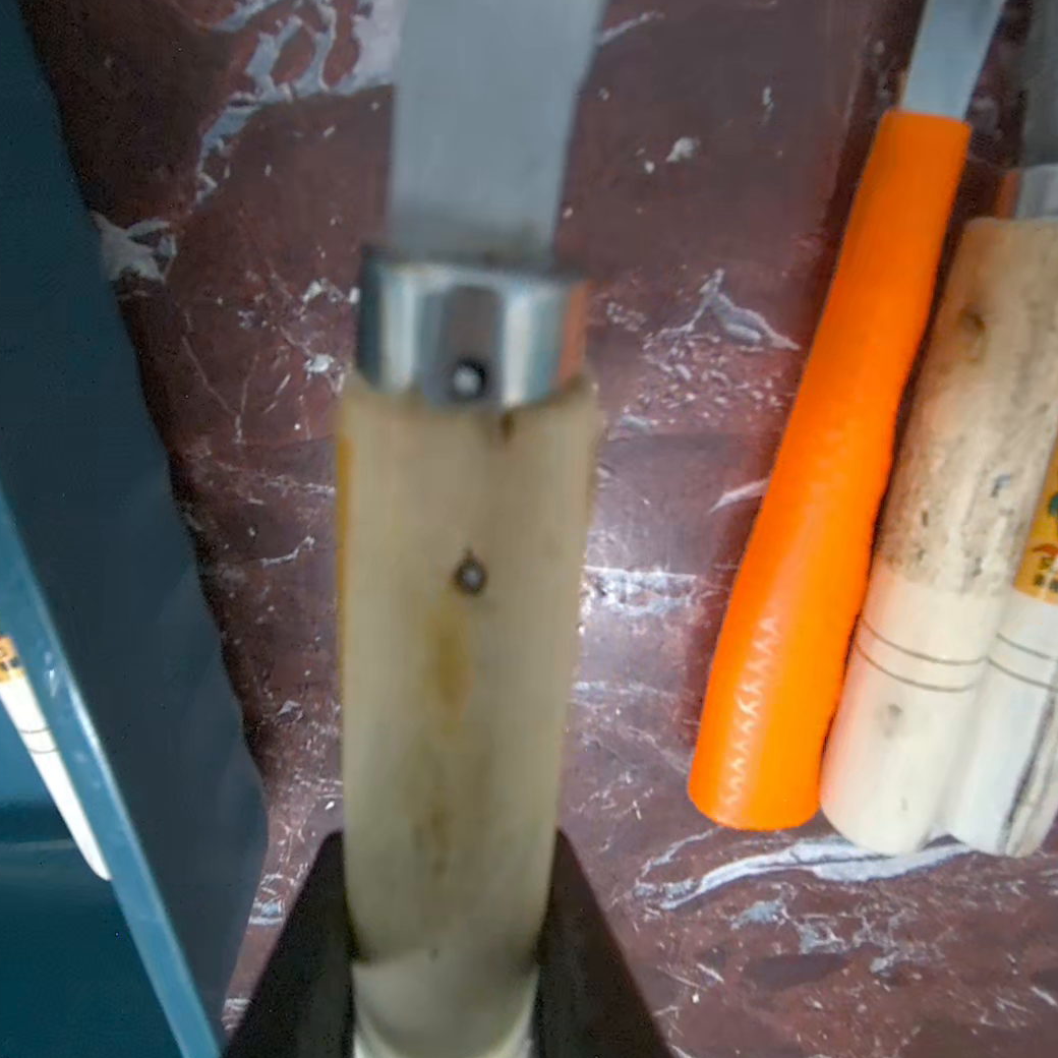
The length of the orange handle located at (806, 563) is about 14 cm.
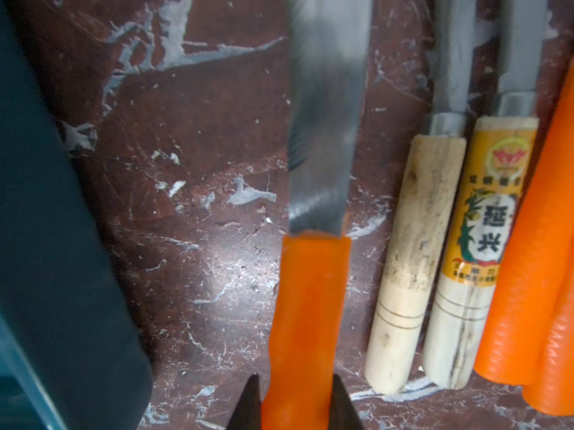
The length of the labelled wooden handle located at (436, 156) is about 13 cm.
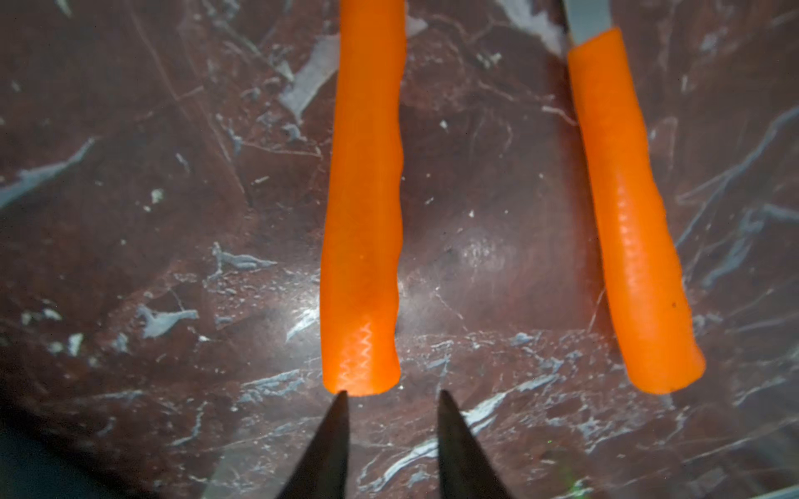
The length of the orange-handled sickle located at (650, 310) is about 14 cm.
